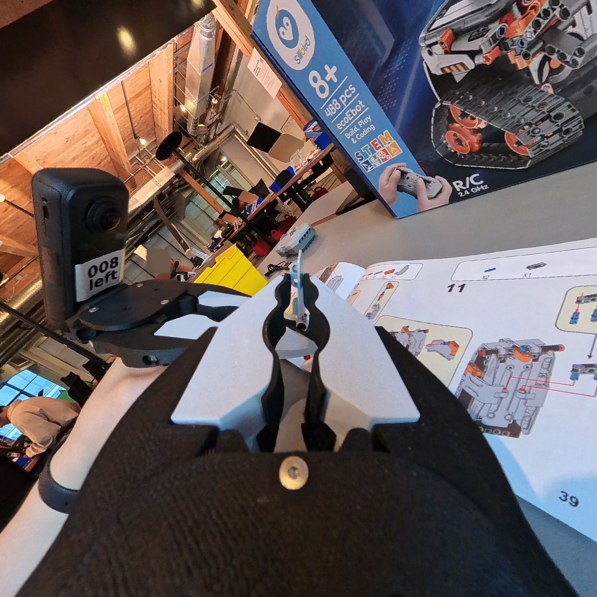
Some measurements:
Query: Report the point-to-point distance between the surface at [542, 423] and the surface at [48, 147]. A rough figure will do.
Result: about 581 cm
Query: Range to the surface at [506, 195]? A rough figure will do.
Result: about 19 cm
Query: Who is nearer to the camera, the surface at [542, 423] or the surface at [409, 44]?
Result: the surface at [542, 423]
